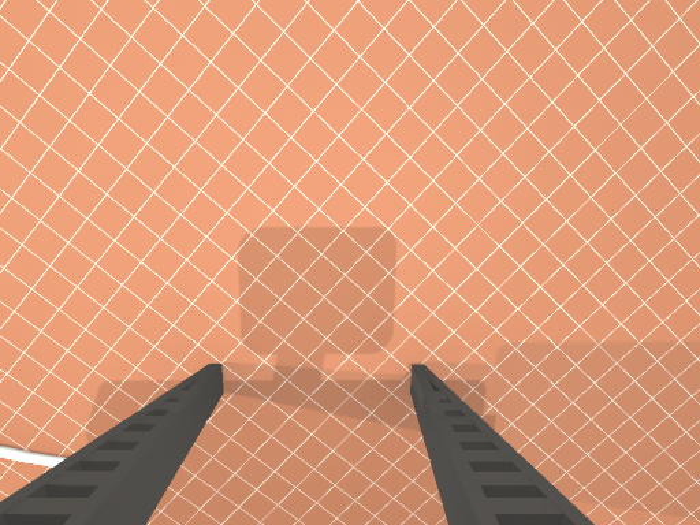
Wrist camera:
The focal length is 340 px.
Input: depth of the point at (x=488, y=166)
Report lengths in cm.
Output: Around 10.0 centimetres.
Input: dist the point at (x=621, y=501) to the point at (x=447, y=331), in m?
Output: Just about 0.094 metres.
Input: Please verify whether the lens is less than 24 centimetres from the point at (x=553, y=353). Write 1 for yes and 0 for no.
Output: 1
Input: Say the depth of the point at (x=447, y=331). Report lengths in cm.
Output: It's roughly 10.9 centimetres from the lens.
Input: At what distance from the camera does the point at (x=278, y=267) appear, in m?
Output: Approximately 0.104 metres.
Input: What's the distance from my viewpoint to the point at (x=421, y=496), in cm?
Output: About 12.0 centimetres.
